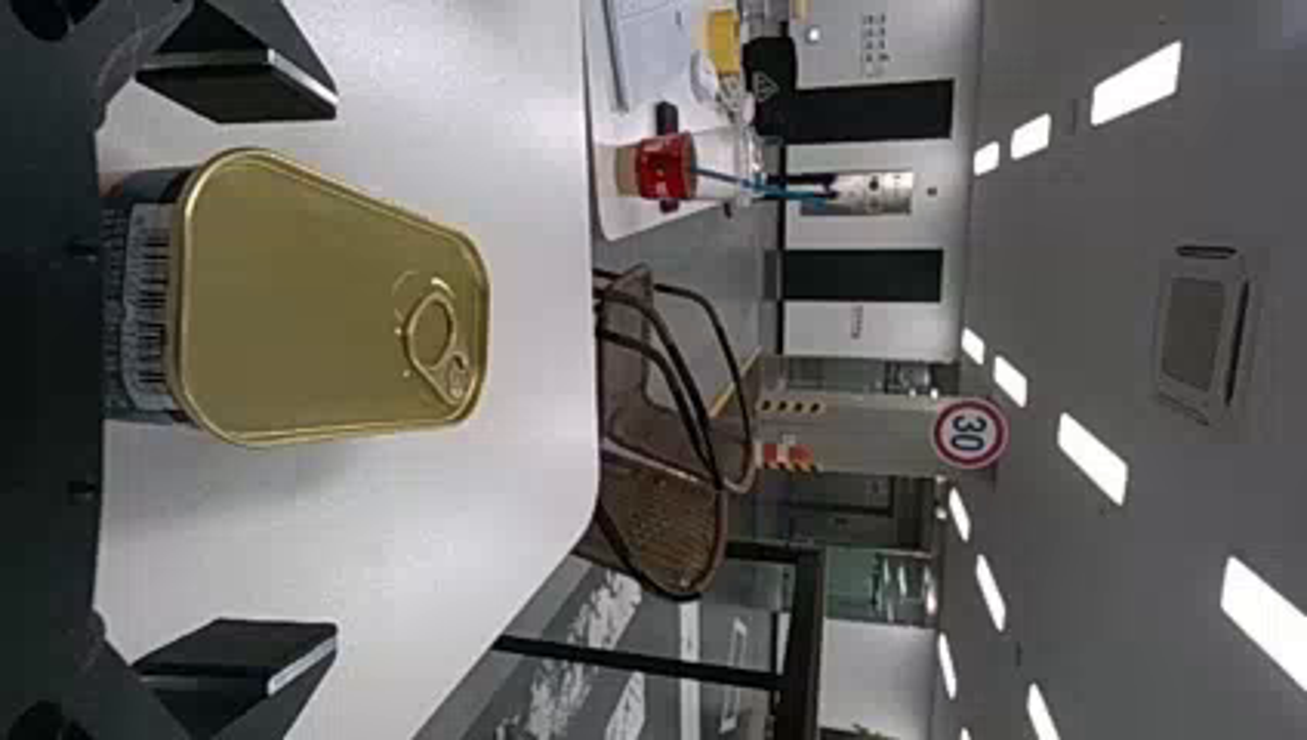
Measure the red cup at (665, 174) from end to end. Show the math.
Real size ≈ 6.8 cm
Endpoints: (665, 137), (665, 198)
Apparent size = 198 - 137 = 61 px
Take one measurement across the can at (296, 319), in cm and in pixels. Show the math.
Real size ≈ 5.6 cm
Endpoints: (294, 163), (299, 438)
Apparent size = sqrt((299 - 294)^2 + (438 - 163)^2) = 275 px
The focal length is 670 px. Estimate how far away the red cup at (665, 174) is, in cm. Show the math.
Depth = focal length * real size / apparent size = 670 * 6.8 / 61 = 74.7 cm
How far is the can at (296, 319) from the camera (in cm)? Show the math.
Depth = focal length * real size / apparent size = 670 * 5.6 / 275 = 13.6 cm
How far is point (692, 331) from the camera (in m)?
5.172
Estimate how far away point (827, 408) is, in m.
6.894
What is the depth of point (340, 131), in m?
0.214
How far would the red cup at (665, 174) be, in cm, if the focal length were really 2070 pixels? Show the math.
Depth = focal length * real size / apparent size = 2070 * 6.8 / 61 = 230.8 cm
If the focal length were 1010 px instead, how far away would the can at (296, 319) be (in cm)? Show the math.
Depth = focal length * real size / apparent size = 1010 * 5.6 / 275 = 20.6 cm
